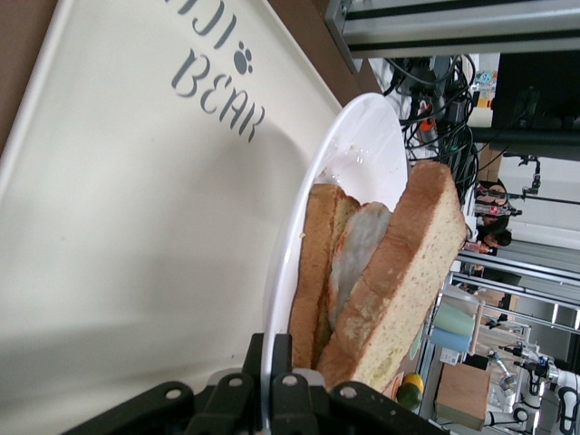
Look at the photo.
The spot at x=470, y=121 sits 91.3 cm from the camera.
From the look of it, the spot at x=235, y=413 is 9.7 cm from the camera.
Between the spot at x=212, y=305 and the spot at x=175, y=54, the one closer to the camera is the spot at x=175, y=54.
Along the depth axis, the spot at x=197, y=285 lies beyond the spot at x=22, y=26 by 10.0 cm.
